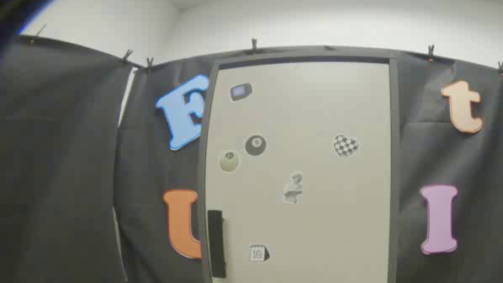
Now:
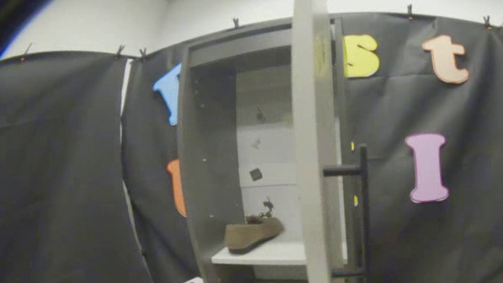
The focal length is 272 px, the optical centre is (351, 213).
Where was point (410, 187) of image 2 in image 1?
[422, 238]
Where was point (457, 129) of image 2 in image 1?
[468, 180]
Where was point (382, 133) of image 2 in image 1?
[397, 181]
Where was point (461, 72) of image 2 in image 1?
[475, 121]
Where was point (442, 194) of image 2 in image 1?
[452, 245]
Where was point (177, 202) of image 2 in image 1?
[172, 234]
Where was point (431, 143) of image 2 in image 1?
[445, 195]
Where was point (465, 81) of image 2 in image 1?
[478, 130]
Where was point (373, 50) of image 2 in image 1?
[393, 93]
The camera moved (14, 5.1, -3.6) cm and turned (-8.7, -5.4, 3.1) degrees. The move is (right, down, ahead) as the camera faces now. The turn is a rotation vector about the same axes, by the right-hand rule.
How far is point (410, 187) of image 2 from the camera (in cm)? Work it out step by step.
Match in image 1: (422, 238)
Lens distortion: small
Corrected for the turn = (422, 238) rotated by (8.7, 5.4, -3.1) degrees = (450, 192)
Shift in x = 450 - 410 = 40 px
Pixels from centre = 450 - 351 = 99 px
Depth = (focal length * move right - pixels from centre * move ahead) / shift = (272 * 14 - 99 * (-3.6)) / 40 = (3808 - (-356.4)) / 40 = 4164.4 / 40 = 104.1 cm
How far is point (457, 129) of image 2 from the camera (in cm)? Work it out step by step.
Match in image 1: (468, 180)
Lens distortion: too large to triangulate
Depth: about 98.3 cm
